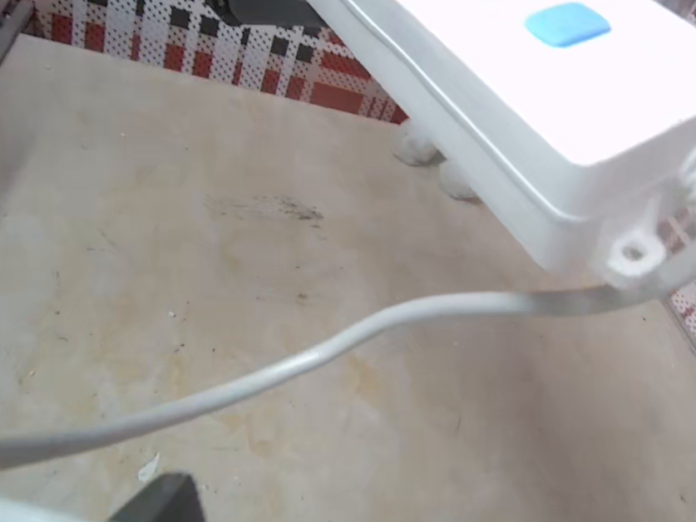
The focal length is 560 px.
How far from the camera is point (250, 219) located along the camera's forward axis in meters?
0.533

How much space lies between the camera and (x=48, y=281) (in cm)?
43.3

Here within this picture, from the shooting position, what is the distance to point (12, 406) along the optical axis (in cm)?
37.4

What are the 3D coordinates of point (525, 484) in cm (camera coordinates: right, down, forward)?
(14.0, 16.0, 43.1)

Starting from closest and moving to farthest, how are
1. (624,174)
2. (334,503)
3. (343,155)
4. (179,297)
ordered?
1. (624,174)
2. (334,503)
3. (179,297)
4. (343,155)

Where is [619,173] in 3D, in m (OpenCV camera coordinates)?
(0.048, -0.014, 0.091)

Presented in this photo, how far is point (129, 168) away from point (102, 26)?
9.23 inches

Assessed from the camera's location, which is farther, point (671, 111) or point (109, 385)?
point (109, 385)

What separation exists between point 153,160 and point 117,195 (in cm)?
5.5

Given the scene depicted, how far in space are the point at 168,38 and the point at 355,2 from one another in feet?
1.991

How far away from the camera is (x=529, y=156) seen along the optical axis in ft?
0.321

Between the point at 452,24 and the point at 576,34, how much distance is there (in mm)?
27

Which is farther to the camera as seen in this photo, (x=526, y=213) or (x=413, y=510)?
(x=413, y=510)

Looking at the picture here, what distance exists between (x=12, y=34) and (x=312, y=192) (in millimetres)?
318

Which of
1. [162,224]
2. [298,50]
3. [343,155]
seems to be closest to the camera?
[162,224]

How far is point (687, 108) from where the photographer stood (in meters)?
0.092

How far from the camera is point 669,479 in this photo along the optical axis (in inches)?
18.67

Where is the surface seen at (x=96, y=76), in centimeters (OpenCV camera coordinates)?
(-24.2, -17.4, 59.8)

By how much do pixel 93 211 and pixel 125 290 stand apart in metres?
0.079

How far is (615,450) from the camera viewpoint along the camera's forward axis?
1.565 ft

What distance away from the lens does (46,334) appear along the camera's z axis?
408 mm

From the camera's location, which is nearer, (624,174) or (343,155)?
(624,174)

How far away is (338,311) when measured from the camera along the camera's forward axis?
0.490 m
